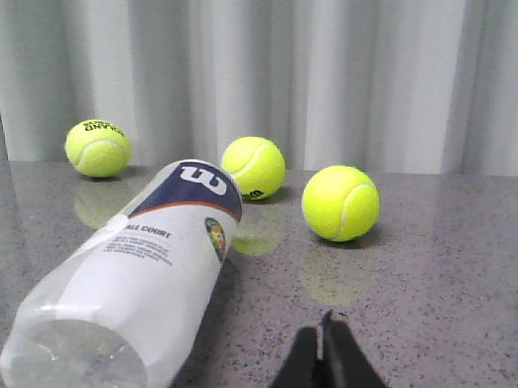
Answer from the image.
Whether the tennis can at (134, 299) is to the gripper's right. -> Nope
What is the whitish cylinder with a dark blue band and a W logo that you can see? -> A tennis ball can
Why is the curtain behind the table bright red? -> The curtain isn't red; it's a pale grey-white.
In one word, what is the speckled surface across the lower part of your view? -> Countertop
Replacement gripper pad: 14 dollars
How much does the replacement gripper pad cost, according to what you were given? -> The replacement gripper pad costs 14 dollars.
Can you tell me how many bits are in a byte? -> Eight bits
